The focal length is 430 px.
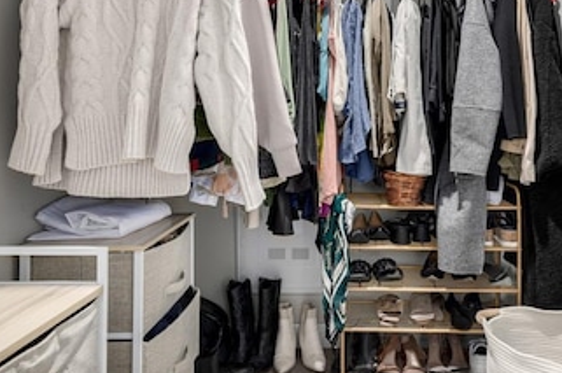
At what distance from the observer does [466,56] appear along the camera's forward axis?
1473 mm

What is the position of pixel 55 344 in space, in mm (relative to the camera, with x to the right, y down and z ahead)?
(-427, 292, 969)

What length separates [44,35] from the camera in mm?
1152

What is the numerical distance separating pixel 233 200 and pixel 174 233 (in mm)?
277

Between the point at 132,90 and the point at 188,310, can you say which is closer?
the point at 132,90

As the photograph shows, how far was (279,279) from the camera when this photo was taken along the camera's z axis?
226 centimetres

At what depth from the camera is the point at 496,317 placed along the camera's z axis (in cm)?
142

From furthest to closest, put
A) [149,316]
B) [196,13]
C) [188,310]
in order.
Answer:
[188,310]
[149,316]
[196,13]

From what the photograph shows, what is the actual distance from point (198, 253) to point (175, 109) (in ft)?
4.27

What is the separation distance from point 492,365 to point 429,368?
0.68m

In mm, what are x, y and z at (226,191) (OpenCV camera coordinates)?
(-163, 2, 1461)

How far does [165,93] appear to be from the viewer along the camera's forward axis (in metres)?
1.15

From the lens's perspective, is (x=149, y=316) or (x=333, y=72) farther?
(x=333, y=72)

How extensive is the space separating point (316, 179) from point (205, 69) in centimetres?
79

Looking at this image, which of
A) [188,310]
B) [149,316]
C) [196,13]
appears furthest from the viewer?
[188,310]

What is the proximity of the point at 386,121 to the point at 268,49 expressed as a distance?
627mm

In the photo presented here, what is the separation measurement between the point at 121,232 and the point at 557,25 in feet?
5.56

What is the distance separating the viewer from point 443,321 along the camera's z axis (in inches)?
76.2

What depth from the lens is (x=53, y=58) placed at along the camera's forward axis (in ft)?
3.81

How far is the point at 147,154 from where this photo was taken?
1.20 meters

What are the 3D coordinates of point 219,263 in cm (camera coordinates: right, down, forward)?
(-28, 36, 232)

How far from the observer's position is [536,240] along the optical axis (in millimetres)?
1562
